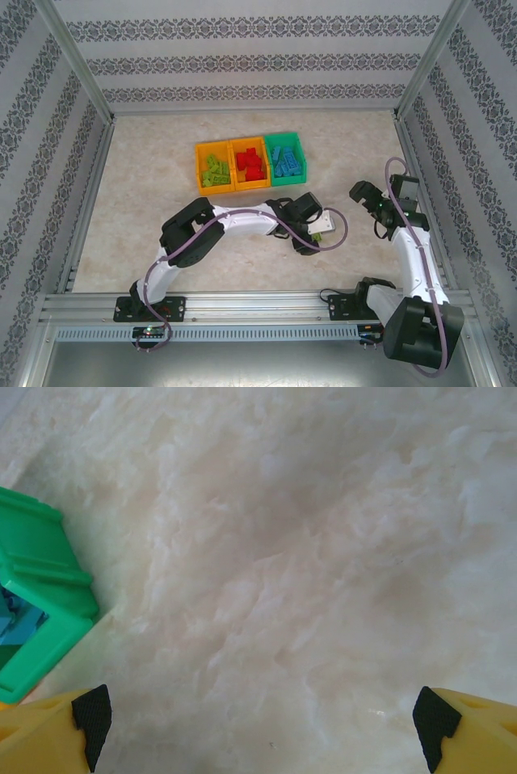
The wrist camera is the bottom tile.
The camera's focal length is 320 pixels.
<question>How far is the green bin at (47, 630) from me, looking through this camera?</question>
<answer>25.8 centimetres.</answer>
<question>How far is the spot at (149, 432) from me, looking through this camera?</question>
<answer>29.9 centimetres.</answer>
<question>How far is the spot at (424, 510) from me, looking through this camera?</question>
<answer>18.6 centimetres.</answer>
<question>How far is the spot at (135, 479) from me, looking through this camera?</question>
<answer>29.9 centimetres.</answer>
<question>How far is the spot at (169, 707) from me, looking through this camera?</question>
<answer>24.8 centimetres.</answer>
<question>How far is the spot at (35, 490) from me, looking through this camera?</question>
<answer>37.1 centimetres.</answer>
